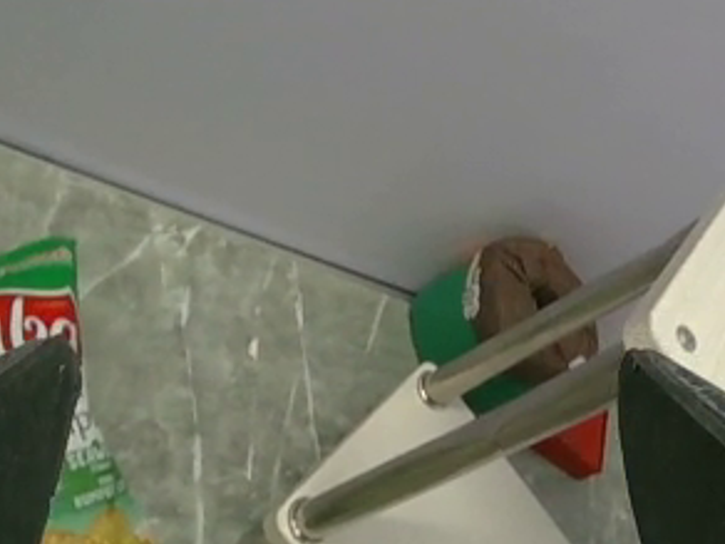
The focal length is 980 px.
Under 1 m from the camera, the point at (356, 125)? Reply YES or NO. YES
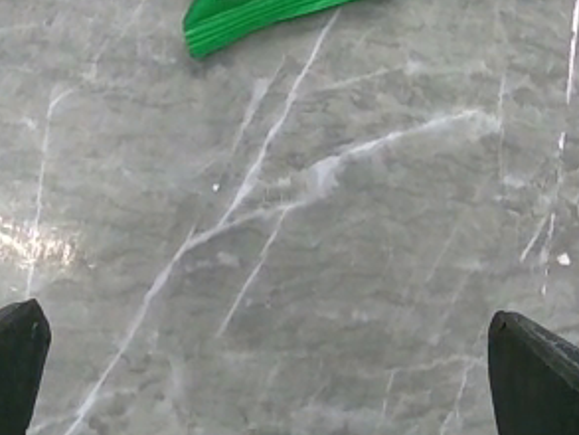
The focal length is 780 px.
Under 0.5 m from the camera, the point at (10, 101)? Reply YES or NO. YES
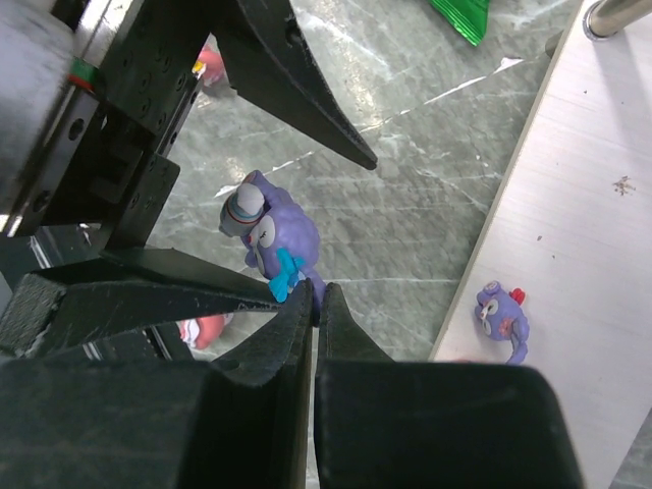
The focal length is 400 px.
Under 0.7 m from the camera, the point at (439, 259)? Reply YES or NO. YES
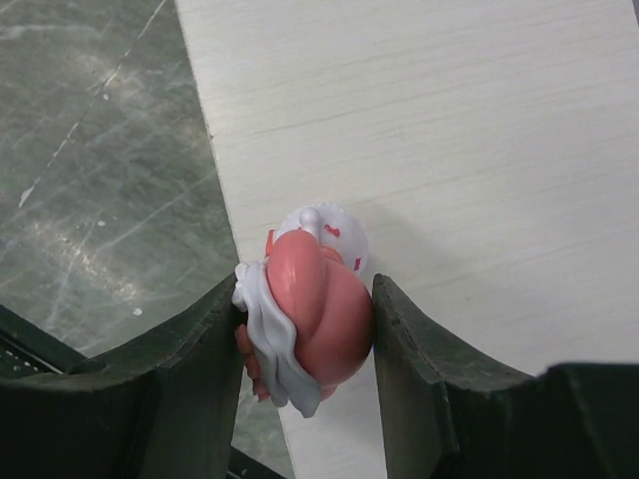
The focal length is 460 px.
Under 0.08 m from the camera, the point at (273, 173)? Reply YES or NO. NO
